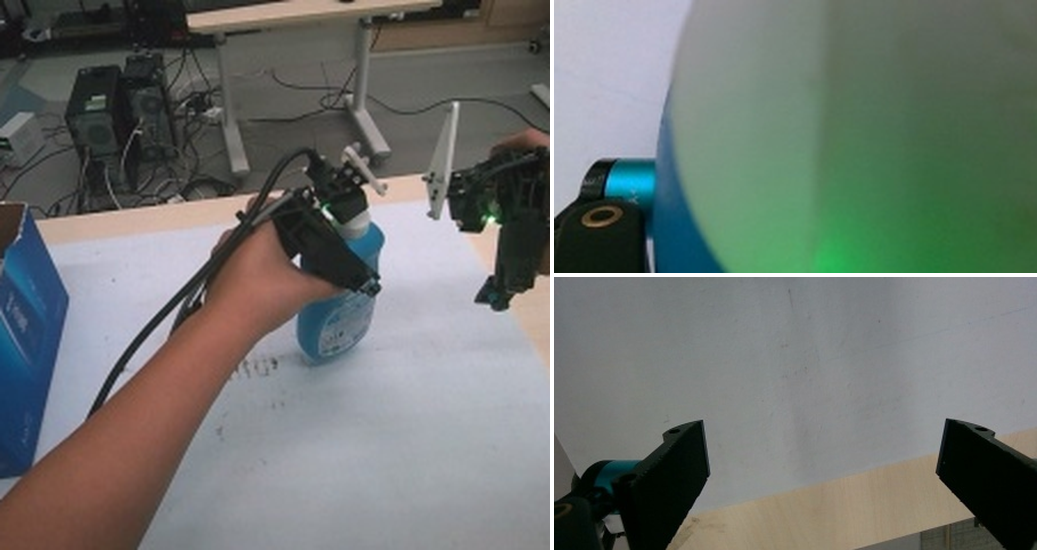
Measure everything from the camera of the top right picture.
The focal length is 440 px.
the point at column 613, row 96 camera range (inches): 10.2
distance camera to the point at column 593, row 31 (inches): 10.7
sensor-to-point at column 619, row 146 distance (inches): 9.8
distance camera to the point at column 593, row 37 (inches): 10.6
sensor-to-point at column 591, row 55 distance (inches): 10.5
camera depth of the point at column 571, row 164 (inches): 9.8
the point at column 655, row 110 z-depth (inches): 10.1
